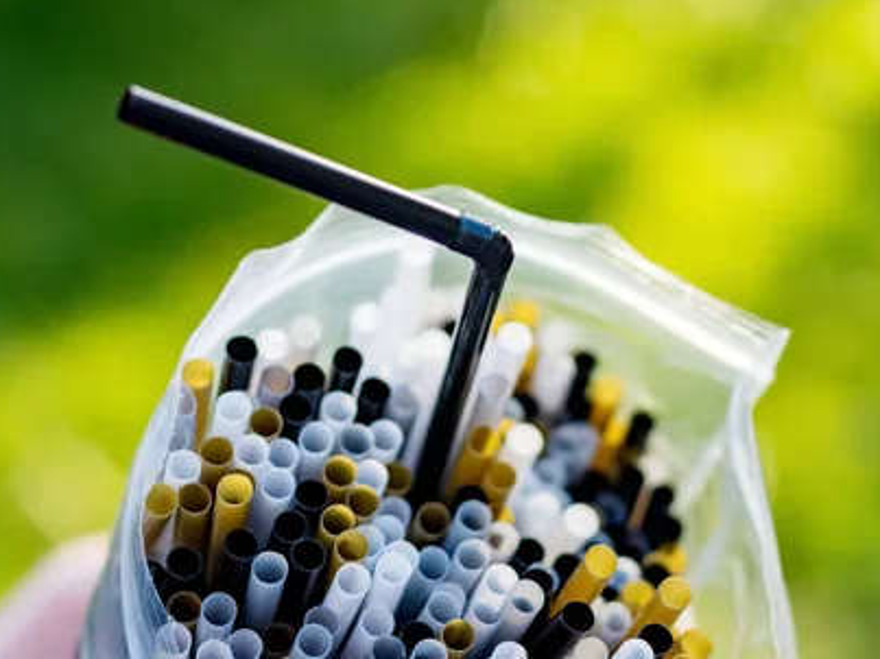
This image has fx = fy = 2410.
- How far off is the gold straw seen at 228,516 from whoever took this picture? Tell me briefly.
- Somewhere near 0.362 metres.
- What's the distance between the white straw seen at 424,385 and the gold straw seen at 228,516? Tell me briefly.
- Somewhere around 0.046 metres.
- Need to know if the spot at 702,367 is further from the camera than the bent black straw seen at 376,206.
- Yes.
- camera to the plastic straw seen at 265,590 distance pls
Tell me briefly.
- About 0.360 metres.
